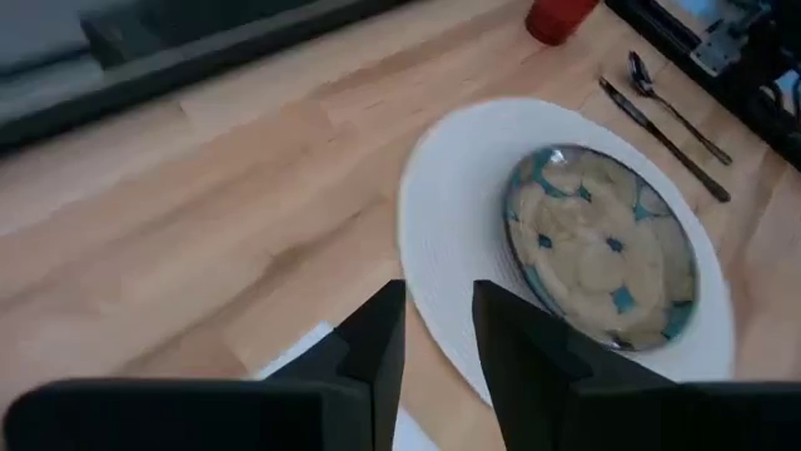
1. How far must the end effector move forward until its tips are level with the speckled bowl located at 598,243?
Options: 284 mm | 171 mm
284 mm
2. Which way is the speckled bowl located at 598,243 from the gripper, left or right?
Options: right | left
right
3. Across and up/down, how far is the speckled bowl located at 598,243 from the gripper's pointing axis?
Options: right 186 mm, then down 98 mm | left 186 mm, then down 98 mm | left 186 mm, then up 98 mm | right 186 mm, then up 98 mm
right 186 mm, then down 98 mm
